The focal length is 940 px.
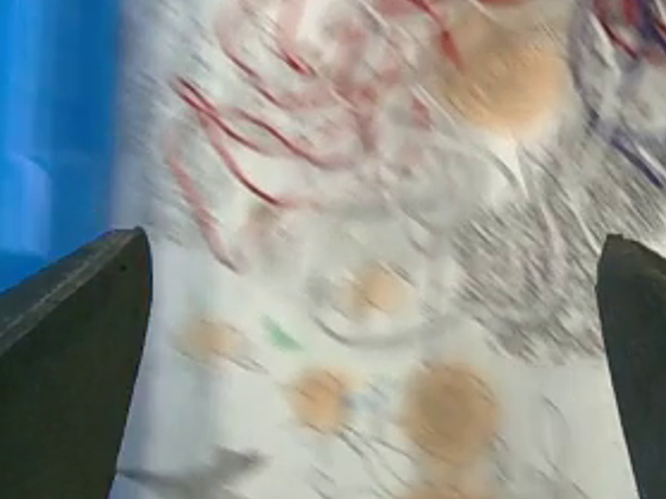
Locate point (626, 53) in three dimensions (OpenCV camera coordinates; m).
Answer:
(0.088, -0.058, 0.271)

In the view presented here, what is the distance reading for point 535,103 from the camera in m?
0.28

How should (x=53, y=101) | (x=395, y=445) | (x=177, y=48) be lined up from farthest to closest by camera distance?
(x=177, y=48) > (x=395, y=445) > (x=53, y=101)

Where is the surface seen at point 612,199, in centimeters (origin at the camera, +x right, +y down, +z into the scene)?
(8.2, -1.5, 27.1)

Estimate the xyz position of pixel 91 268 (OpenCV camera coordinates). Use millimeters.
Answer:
(-32, 2, 126)

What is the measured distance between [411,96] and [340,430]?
4.11 inches

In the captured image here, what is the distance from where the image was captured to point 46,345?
0.353 feet

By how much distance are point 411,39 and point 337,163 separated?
0.04m

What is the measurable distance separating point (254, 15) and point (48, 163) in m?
0.09

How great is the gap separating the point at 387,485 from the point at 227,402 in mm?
56

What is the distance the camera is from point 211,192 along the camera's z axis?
30.6 cm

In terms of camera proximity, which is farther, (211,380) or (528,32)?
(211,380)

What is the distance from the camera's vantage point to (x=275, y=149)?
0.30 m

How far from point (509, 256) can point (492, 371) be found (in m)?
0.03

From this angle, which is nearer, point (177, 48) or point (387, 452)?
point (387, 452)

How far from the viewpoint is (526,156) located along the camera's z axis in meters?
0.28

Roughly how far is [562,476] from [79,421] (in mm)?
187

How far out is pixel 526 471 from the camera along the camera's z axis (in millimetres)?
277

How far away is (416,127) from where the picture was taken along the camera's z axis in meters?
0.29

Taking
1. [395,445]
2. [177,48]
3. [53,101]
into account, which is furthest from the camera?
[177,48]

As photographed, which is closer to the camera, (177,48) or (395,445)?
(395,445)

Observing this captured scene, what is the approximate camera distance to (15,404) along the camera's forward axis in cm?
10.0

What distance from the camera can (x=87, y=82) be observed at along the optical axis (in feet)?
0.92
